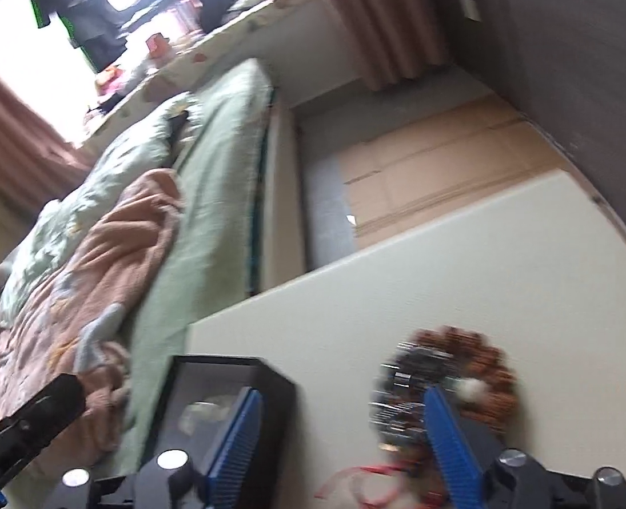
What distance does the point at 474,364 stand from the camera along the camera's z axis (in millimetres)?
196

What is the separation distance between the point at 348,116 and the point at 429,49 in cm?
51.6

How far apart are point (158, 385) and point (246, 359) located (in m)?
0.199

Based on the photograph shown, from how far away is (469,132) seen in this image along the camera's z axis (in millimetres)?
1086

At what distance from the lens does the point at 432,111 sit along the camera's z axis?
1272 mm

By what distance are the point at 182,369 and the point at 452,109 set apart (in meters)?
1.325

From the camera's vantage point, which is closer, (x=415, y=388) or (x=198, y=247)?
(x=415, y=388)

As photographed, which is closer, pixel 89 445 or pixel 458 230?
pixel 458 230

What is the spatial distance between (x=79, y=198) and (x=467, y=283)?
105.8cm

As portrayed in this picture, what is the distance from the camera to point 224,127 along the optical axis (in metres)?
0.855

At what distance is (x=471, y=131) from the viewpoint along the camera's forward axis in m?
1.084

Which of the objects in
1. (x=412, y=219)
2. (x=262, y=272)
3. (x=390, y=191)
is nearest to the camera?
(x=262, y=272)

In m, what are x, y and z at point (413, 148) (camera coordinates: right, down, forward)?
(0.343, -0.378, 1.168)

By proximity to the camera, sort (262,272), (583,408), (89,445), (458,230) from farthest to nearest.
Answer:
(262,272), (89,445), (458,230), (583,408)

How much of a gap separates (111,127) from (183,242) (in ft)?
5.241

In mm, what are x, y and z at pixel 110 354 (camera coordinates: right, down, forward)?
(-280, 126, 408)

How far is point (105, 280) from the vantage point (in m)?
0.505

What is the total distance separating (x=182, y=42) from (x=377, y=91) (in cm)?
120.8

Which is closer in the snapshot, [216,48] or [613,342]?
[613,342]

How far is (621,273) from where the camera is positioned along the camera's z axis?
187 mm

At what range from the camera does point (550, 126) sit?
839 mm

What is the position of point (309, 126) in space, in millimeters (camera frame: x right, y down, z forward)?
(-25, -642, 1676)

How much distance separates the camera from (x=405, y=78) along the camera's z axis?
57.71 inches
